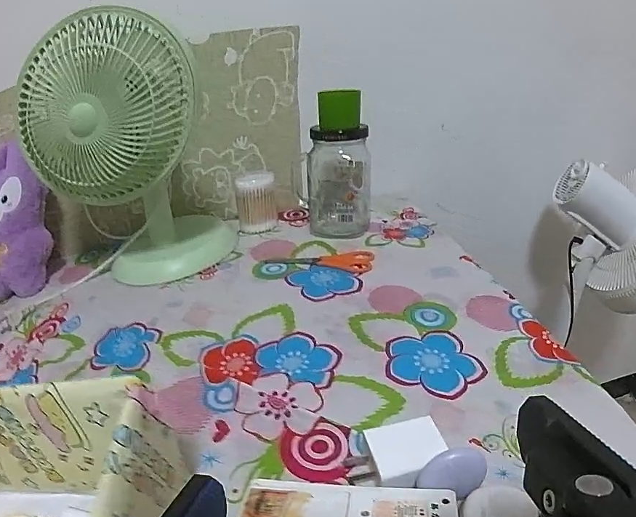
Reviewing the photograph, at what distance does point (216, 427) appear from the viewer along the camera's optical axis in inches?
11.68

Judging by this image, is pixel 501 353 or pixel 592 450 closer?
pixel 592 450

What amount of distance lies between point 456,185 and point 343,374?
19.58 inches

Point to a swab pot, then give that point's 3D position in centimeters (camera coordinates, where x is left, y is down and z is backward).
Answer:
(256, 203), at (8.4, -7.5, -60.0)

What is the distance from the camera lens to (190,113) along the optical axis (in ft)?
1.37

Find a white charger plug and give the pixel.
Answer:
(403,451)

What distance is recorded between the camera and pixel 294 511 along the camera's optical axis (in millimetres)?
208

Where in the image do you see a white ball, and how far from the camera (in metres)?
(498, 516), 0.192 metres

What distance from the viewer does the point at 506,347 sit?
35.4 cm

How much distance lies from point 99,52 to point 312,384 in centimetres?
36.3

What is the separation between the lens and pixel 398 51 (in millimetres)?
620

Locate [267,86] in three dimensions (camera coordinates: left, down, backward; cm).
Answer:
(8.0, -24.9, -61.3)

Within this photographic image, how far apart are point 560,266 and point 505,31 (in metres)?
0.50

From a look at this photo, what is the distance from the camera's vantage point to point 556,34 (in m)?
0.63

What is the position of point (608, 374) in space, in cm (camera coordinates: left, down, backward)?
(-85.5, 31.3, -108.9)

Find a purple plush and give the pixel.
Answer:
(7, 225)

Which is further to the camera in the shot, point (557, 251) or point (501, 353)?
point (557, 251)

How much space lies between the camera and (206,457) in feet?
0.89

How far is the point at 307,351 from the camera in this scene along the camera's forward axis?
368mm

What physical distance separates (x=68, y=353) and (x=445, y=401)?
36.2 cm

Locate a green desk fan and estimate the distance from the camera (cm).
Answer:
[105,138], 39.3 cm

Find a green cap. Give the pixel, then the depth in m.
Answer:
(339, 110), 0.515 m

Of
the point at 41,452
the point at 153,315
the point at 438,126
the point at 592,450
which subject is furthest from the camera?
the point at 438,126
